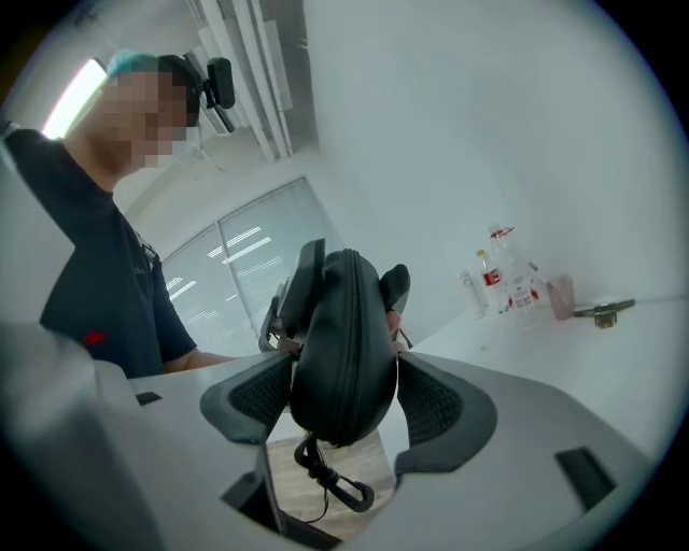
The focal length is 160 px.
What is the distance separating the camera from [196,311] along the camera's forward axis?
4.506 feet

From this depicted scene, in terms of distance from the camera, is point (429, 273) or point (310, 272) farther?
point (429, 273)

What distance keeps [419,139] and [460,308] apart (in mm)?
767

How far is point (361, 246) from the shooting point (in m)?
1.49

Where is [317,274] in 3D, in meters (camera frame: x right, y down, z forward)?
(-0.015, 0.000, 0.093)

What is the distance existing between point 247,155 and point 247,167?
20.9cm

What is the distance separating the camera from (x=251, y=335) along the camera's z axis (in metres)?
1.38

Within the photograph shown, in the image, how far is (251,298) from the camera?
1.42 m

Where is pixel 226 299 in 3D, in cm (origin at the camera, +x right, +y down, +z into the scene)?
(-115.0, 24.8, 140.1)

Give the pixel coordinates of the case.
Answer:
(338, 345)

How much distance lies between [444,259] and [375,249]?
792 mm

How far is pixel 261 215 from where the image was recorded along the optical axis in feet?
4.96

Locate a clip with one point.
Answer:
(334, 478)

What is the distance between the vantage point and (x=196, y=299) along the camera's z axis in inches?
54.46

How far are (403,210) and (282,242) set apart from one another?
1126 millimetres

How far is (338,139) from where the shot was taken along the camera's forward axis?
3.469 ft

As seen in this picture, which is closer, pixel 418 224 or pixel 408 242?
pixel 418 224

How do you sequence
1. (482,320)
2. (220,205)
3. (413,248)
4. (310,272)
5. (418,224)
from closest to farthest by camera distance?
(310,272) < (482,320) < (418,224) < (413,248) < (220,205)

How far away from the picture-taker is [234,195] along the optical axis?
4.962ft
